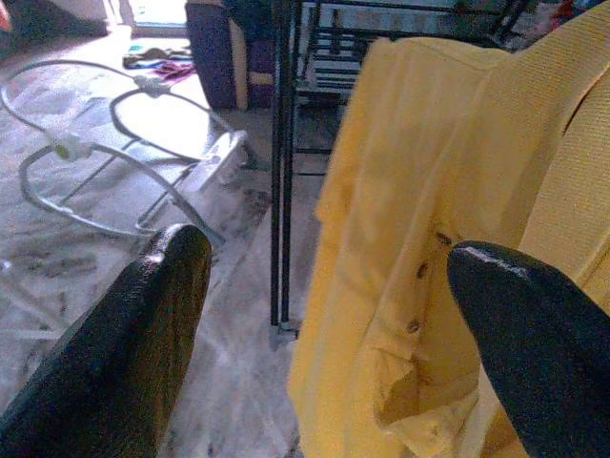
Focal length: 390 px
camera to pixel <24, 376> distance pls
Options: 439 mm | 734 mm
734 mm
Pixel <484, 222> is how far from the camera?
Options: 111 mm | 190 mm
190 mm
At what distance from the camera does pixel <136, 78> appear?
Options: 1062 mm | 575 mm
1062 mm
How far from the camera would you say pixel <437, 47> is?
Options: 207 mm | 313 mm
207 mm
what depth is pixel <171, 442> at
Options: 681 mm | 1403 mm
681 mm
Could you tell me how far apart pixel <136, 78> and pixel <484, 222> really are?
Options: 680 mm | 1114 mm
1114 mm
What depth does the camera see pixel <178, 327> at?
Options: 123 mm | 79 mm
79 mm
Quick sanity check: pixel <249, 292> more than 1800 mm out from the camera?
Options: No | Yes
No
